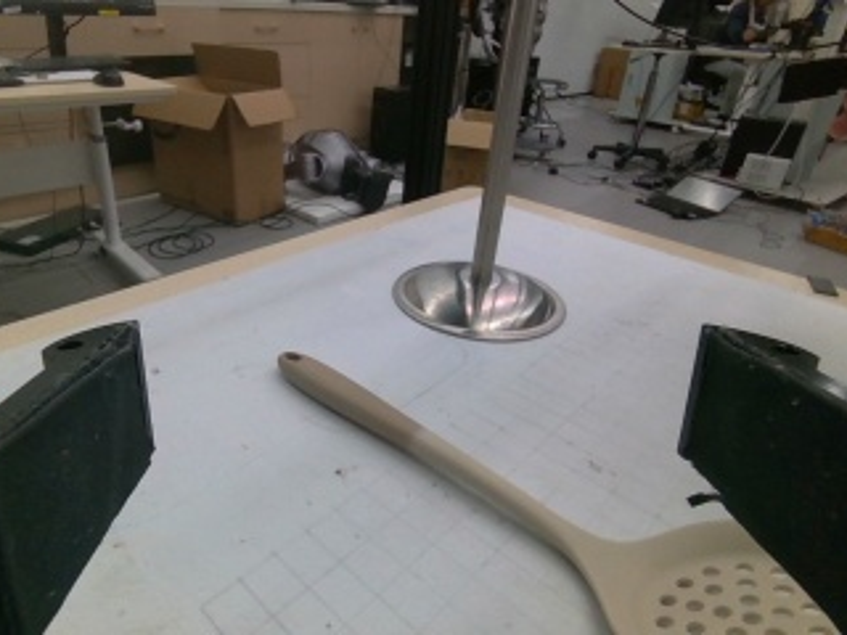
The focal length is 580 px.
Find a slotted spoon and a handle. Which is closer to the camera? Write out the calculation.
Slotted spoon: at (689, 580), depth ≈ 26.1 cm
Handle: at (326, 387), depth ≈ 35.7 cm
Compare the depths: 26.1 < 35.7
Answer: slotted spoon
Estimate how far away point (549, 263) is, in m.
0.599
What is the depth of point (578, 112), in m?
4.494
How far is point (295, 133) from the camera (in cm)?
295.0
